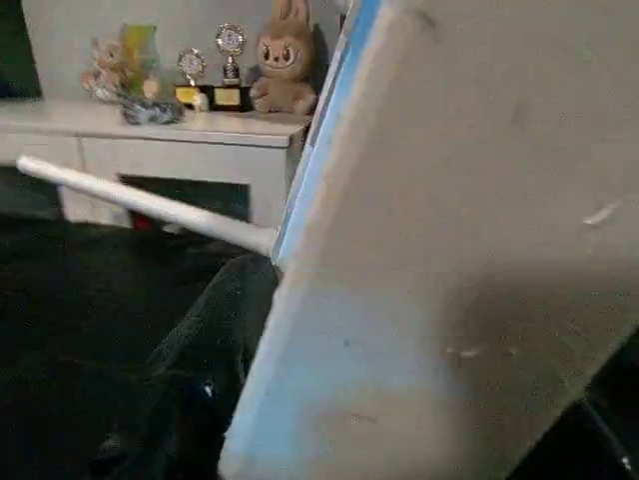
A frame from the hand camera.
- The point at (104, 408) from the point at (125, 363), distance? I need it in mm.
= 54
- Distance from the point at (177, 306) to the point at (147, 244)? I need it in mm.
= 202
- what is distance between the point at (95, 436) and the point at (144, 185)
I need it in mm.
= 456
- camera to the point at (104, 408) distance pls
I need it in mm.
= 323
